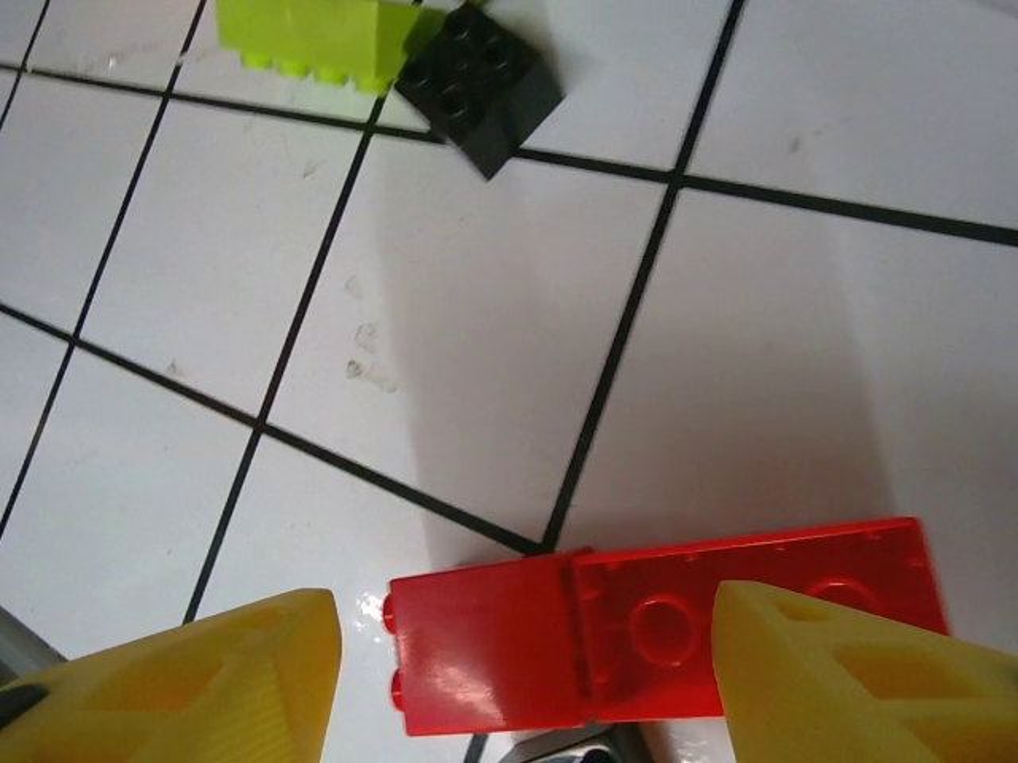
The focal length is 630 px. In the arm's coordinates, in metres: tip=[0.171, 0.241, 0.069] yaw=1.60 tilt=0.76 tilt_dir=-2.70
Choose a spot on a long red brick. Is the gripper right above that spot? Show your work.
Long red brick: pixel (668, 628)
Where the gripper would land: (584, 596)
Error right in the image ≈ 0.015 m
Error up in the image ≈ -0.006 m
Image right, in the arm's axes = (cos(yaw), sin(yaw)) = (cos(1.60), sin(1.60)) = (-0.029, 1.000)
Image up, in the arm's axes = (-sin(yaw), cos(yaw)) = (-1.000, -0.029)
Move = error right * image right + error up * image up = 0.015 * (-0.029, 1.000) + (-0.006) * (-1.000, -0.029) = (0.006, 0.015) m
New position = tip + move = (0.171, 0.241) + (0.006, 0.015) = (0.177, 0.256) m
Length of the move = sqrt(0.006^2 + 0.015^2) = 0.016 m
Lined up (within 0.02 m)? 0.016 < 0.02, so yes
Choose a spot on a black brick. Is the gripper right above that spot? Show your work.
Black brick: pixel (479, 81)
Where the gripper would land: (584, 596)
Error right in the image ≈ -0.022 m
Error up in the image ≈ 0.126 m
Image right, in the arm's axes = (cos(yaw), sin(yaw)) = (cos(1.60), sin(1.60)) = (-0.029, 1.000)
Image up, in the arm's axes = (-sin(yaw), cos(yaw)) = (-1.000, -0.029)
Move = error right * image right + error up * image up = -0.022 * (-0.029, 1.000) + 0.126 * (-1.000, -0.029) = (-0.125, -0.026) m
New position = tip + move = (0.171, 0.241) + (-0.125, -0.026) = (0.046, 0.215) m
Length of the move = sqrt((-0.125)^2 + (-0.026)^2) = 0.128 m
Lined up (within 0.02 m)? 0.128 >= 0.02, so no
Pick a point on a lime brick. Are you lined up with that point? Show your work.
Lime brick: pixel (304, 38)
Where the gripper would land: (584, 596)
Error right in the image ≈ -0.071 m
Error up in the image ≈ 0.147 m
Image right, in the arm's axes = (cos(yaw), sin(yaw)) = (cos(1.60), sin(1.60)) = (-0.029, 1.000)
Image up, in the arm's axes = (-sin(yaw), cos(yaw)) = (-1.000, -0.029)
Move = error right * image right + error up * image up = -0.071 * (-0.029, 1.000) + 0.147 * (-1.000, -0.029) = (-0.145, -0.075) m
New position = tip + move = (0.171, 0.241) + (-0.145, -0.075) = (0.026, 0.166) m
Length of the move = sqrt((-0.145)^2 + (-0.075)^2) = 0.163 m
Lined up (within 0.02 m)? 0.163 >= 0.02, so no
